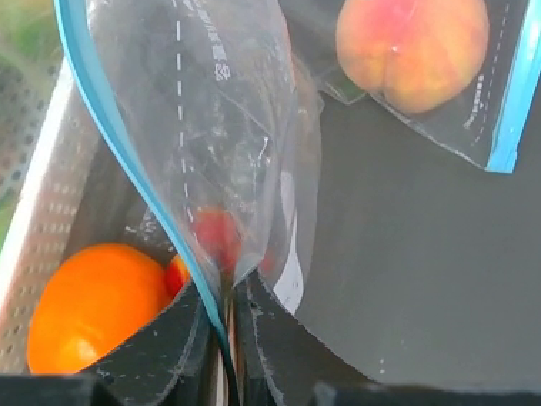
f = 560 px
Question: Is pixel (481, 113) nearer the camera than pixel (346, 369), or is it the reverse?
Answer: pixel (346, 369)

Question: Give me the direct distance from pixel (534, 195) to pixel (364, 153). [inches] Digits only.
Answer: 3.6

Question: What's the z-distance of pixel (290, 350) from the camera in inches? Digits only.
Answer: 3.6

Question: Work out how far pixel (488, 273) is from the camera's viewpoint. [inches] Digits only.
Answer: 11.8

Question: Measure pixel (488, 273) to pixel (290, 350), straight line. [inches] Digits only.
Answer: 9.3

Question: Can you tell how far pixel (534, 195) is from the camera in inches? Digits only.
Answer: 11.8

Question: how far away is pixel (481, 113) from pixel (430, 242)
[inches] Digits only.
Answer: 2.8

